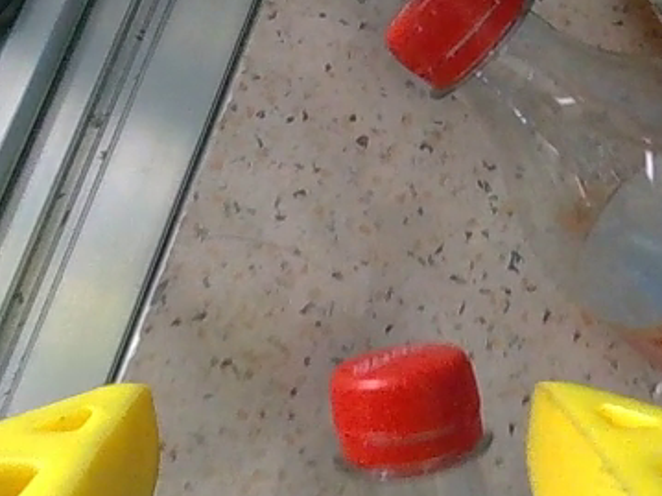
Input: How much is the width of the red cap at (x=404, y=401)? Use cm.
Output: 2.9
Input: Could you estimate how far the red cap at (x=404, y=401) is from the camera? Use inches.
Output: 5.4
